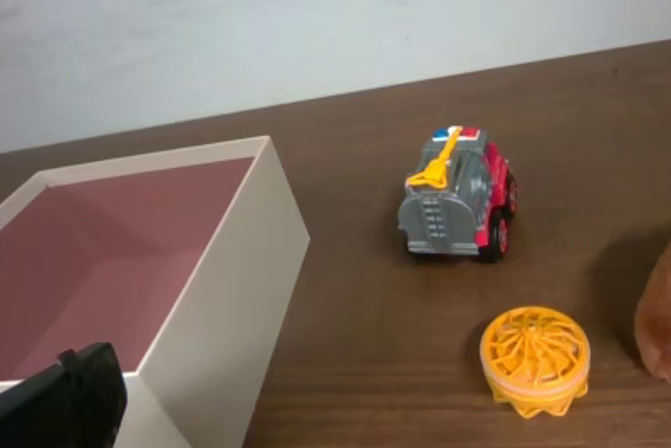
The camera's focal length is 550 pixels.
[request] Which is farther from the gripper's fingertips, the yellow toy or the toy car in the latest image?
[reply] toy car
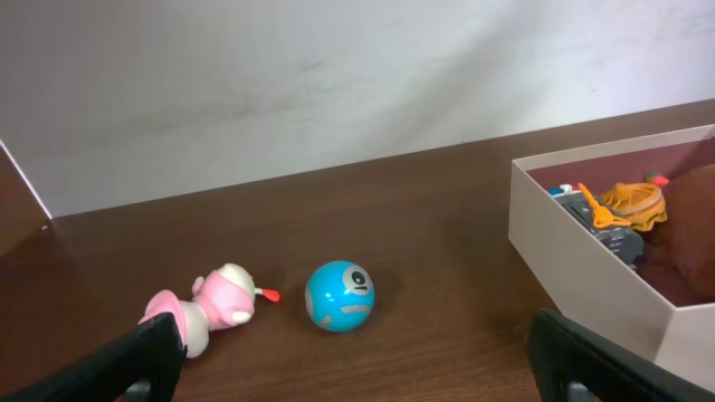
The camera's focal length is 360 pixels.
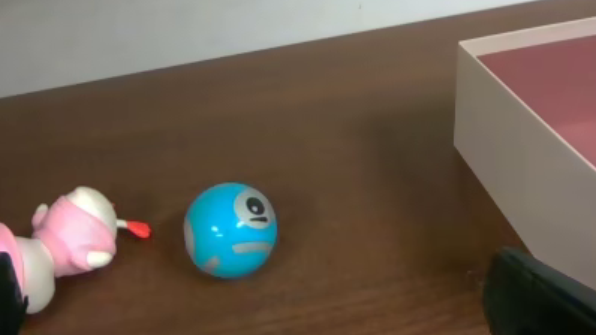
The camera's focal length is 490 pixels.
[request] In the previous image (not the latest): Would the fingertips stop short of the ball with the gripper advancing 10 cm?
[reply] Yes.
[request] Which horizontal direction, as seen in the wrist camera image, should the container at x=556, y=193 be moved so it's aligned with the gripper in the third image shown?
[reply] left
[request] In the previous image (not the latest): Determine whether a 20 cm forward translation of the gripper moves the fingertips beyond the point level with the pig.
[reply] Yes.
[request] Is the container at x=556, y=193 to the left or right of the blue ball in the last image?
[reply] right
